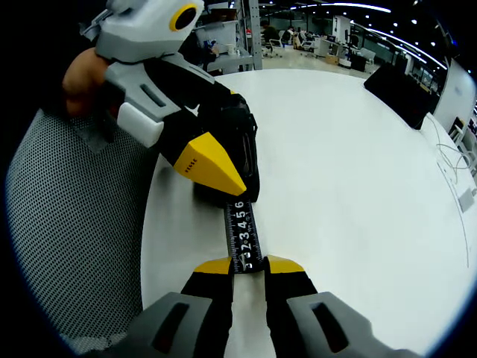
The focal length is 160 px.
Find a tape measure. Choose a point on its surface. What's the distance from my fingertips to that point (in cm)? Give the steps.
Where the fingertips would meet: pixel (249, 255), depth: about 12.5 cm
Tape measure: pixel (241, 229), depth: about 12.6 cm
Forward = object depth - fingertip depth = 12.6 - 12.5 = 0.1 cm
Right of the fingertips: about -0.7 cm
Down from the fingertips: about -2.4 cm
Distance = sqrt(forward^2 + right^2 + down^2) = sqrt(0.1^2 + (-0.7)^2 + (-2.4)^2) = 2.5 cm
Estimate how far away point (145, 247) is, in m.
0.135
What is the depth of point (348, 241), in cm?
12.2
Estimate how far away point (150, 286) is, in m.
0.112
